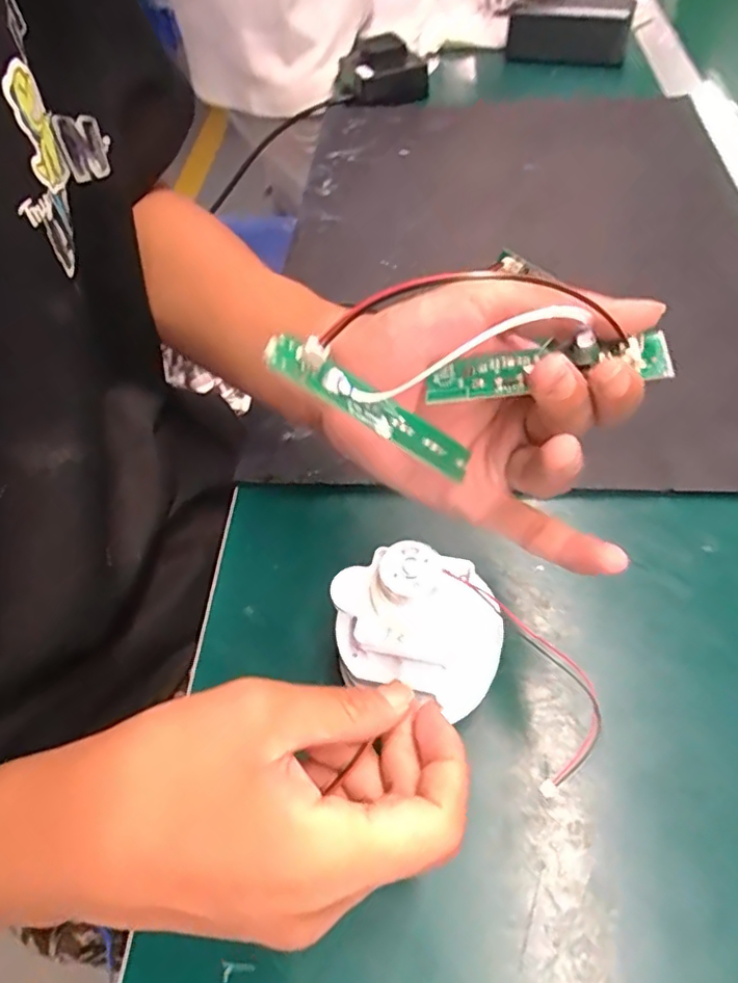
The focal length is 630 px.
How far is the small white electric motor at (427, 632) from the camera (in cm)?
26.3
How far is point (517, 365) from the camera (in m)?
0.22
